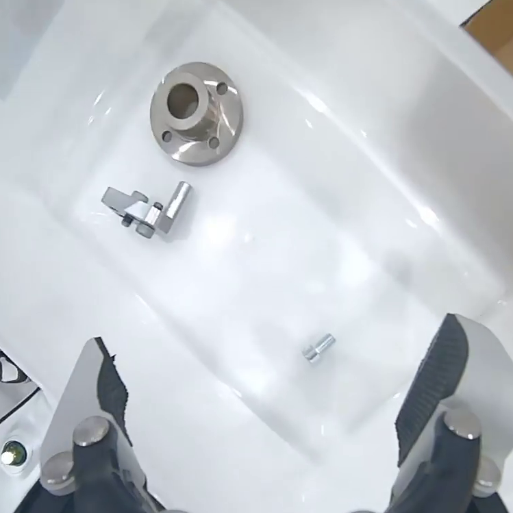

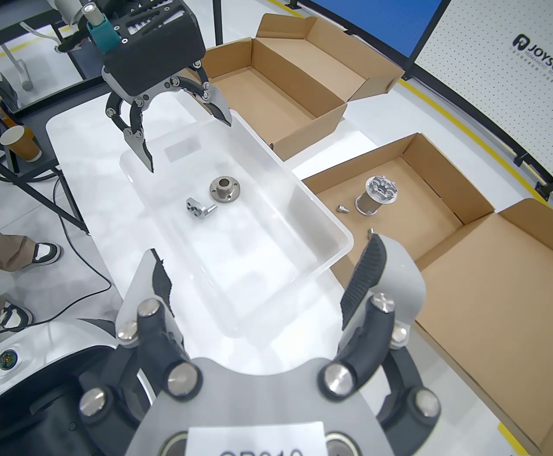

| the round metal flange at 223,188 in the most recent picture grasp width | 56 mm |
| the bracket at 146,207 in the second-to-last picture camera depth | 200 mm |
